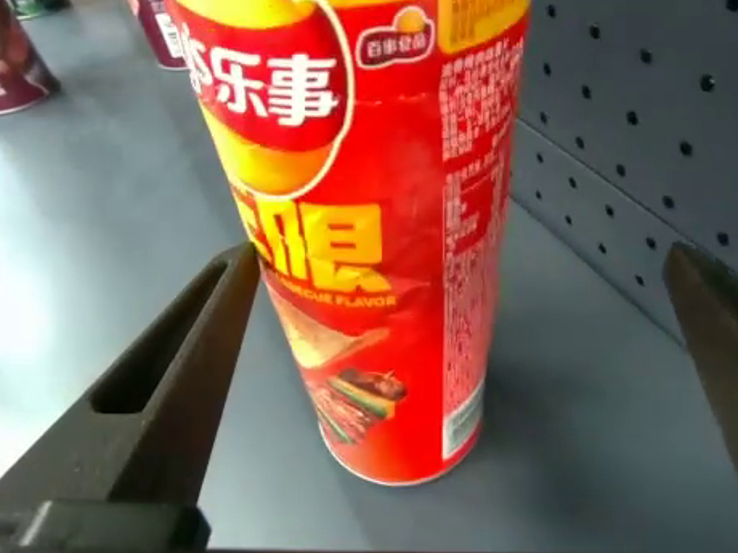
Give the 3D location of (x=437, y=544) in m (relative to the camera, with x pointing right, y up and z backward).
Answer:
(0.025, -0.097, -0.190)

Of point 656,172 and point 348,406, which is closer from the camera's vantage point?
point 348,406

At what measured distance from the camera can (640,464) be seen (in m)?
0.197

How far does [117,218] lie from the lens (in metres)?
0.347

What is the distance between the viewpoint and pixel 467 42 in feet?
0.281

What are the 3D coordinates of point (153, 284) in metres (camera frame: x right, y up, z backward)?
(-0.116, -0.005, -0.303)

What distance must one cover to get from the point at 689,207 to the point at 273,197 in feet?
0.529

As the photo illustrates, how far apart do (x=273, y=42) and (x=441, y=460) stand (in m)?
0.150

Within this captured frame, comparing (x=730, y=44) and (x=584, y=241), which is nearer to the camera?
(x=730, y=44)

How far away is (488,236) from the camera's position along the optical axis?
12.2 cm

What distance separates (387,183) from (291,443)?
158mm

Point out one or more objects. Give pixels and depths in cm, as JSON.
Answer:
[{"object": "can", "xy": [387, 246], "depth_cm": 11.0}]

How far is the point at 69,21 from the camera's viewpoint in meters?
0.590

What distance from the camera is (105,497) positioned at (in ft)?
0.231

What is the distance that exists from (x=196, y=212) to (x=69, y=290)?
0.082 meters

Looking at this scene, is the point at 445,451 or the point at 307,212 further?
the point at 445,451

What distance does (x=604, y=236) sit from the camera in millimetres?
243

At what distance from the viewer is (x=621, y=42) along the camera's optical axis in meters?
0.186
